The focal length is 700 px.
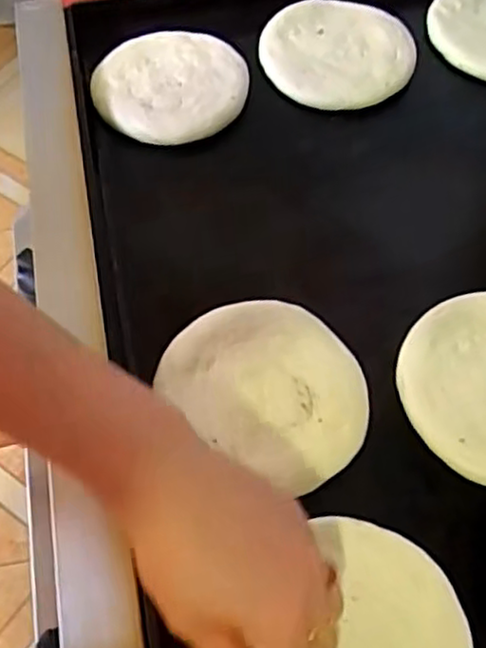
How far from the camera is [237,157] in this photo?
22.49 inches

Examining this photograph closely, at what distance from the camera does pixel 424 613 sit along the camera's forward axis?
1.238ft

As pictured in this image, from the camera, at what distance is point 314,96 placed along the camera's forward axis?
58.9 cm

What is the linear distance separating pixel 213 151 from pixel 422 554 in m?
0.349

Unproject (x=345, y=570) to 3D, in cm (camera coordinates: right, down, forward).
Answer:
(5.7, 13.8, 39.2)

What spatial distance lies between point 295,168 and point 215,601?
0.358 m

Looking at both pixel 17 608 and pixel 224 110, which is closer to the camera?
pixel 224 110

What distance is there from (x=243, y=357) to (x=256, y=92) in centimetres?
27.0

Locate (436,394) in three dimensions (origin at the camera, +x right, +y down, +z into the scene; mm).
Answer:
(121, 44, 443)

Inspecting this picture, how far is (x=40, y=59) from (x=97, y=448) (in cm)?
51.0

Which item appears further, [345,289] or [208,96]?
[208,96]

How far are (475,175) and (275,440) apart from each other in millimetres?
296

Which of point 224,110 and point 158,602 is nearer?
point 158,602

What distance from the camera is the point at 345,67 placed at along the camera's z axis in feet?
1.952

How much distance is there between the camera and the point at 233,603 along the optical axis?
0.298 metres

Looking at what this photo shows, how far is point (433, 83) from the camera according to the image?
615 millimetres

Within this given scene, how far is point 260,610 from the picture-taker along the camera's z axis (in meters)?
0.298

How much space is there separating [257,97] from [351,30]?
108 millimetres

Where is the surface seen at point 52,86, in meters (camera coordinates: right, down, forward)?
(-0.189, -0.236, 0.693)

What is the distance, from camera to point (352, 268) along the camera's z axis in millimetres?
529

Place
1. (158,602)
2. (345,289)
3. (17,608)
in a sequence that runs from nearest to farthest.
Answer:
(158,602)
(345,289)
(17,608)

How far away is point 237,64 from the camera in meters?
0.604

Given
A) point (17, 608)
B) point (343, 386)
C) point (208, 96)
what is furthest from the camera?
point (17, 608)
